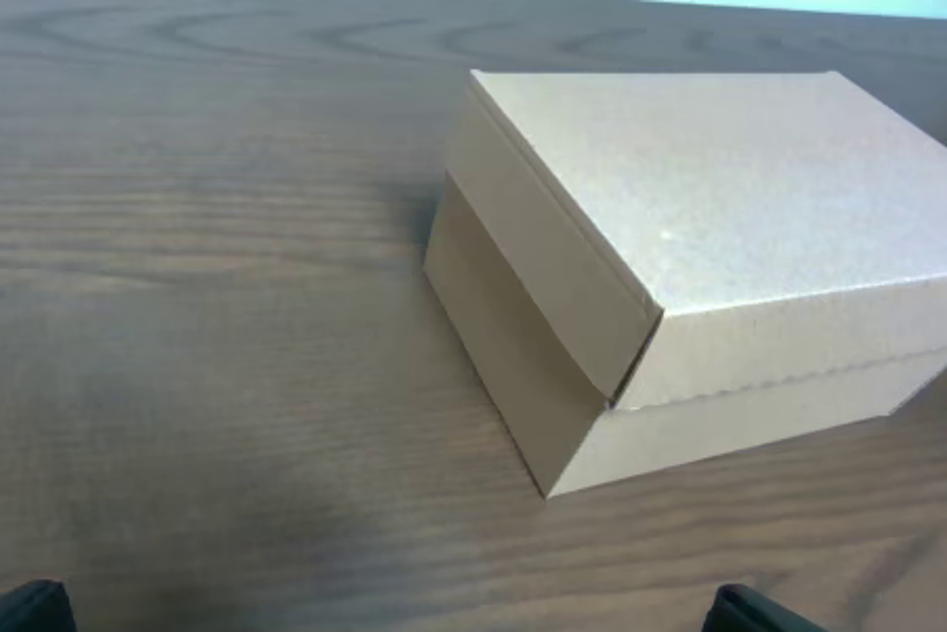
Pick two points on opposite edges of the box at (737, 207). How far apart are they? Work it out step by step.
Real span ≈ 15.8 cm
Endpoints: (737, 74), (737, 448)
Span in pixels = 448 − 74 = 374 px
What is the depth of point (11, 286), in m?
0.287
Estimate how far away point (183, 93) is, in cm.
40.7
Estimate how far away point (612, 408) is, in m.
0.208
